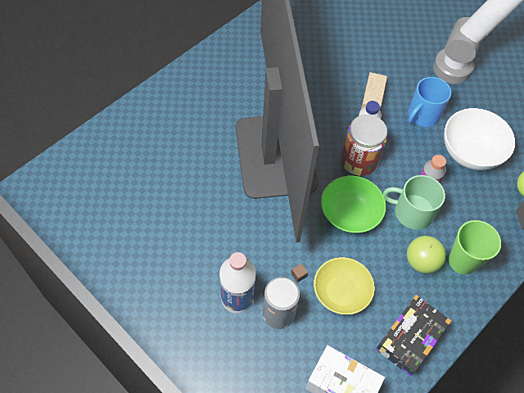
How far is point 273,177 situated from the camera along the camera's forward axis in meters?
1.478

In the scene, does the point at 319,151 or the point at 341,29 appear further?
the point at 341,29

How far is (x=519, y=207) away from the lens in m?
1.448

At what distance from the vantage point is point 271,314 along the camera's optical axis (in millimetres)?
1252

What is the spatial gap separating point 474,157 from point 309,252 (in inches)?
18.42

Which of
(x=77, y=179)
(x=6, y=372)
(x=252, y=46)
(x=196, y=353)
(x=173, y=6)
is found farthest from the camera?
(x=173, y=6)

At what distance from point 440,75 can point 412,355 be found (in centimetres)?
73.6

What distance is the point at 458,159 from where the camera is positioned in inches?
57.66

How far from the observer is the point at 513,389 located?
74.83 inches

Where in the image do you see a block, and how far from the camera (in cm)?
(299,273), 135.0 cm

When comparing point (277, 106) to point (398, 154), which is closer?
point (277, 106)

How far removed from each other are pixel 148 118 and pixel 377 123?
0.542 m

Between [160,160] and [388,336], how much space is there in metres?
0.642

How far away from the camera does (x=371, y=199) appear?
1.450 meters

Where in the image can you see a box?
[374,88]

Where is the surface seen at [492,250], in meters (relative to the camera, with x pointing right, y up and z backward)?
(0.470, -0.111, -1.331)

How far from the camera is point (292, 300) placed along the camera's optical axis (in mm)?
1217

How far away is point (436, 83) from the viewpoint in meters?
1.545

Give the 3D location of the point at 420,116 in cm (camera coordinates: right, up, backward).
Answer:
(37.6, 18.9, -154.8)
